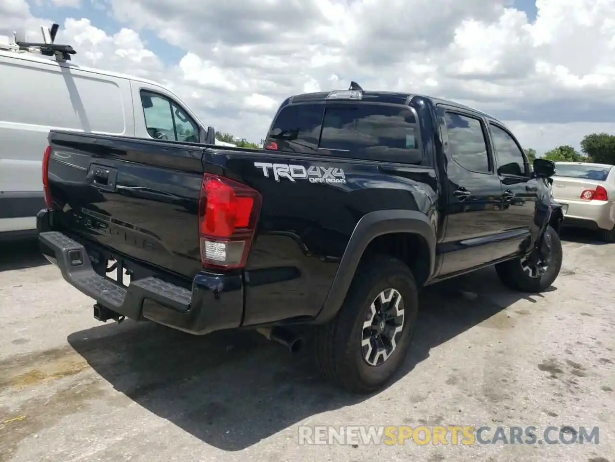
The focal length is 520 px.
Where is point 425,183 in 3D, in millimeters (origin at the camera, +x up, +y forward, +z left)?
(334, 3664, -832)

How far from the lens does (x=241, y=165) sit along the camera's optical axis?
2.45 metres

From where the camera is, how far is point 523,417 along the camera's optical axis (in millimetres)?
3232

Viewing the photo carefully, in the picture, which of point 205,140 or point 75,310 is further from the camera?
point 205,140

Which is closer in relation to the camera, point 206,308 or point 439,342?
point 206,308

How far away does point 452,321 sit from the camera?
4.94m

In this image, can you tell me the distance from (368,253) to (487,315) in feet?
7.89

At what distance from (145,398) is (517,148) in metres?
4.31

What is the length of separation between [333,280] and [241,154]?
2.94 feet

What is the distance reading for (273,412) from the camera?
10.2ft

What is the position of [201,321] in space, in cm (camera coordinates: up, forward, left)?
(-42, 243, 50)

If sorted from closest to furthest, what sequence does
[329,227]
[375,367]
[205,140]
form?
[329,227], [375,367], [205,140]

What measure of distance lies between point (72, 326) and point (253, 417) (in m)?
1.98

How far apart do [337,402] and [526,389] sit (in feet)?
4.56

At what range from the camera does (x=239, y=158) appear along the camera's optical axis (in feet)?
8.05

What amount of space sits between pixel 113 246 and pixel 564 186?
920 centimetres

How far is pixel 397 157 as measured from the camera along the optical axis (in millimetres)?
3891

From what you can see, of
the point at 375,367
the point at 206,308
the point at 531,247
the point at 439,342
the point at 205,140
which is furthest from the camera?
the point at 205,140

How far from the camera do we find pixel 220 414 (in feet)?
9.90

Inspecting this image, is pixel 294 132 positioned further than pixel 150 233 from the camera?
Yes

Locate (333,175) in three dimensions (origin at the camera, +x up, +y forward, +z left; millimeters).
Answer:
(308, 2887, -146)

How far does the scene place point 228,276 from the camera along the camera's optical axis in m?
2.47

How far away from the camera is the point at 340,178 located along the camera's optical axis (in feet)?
9.59
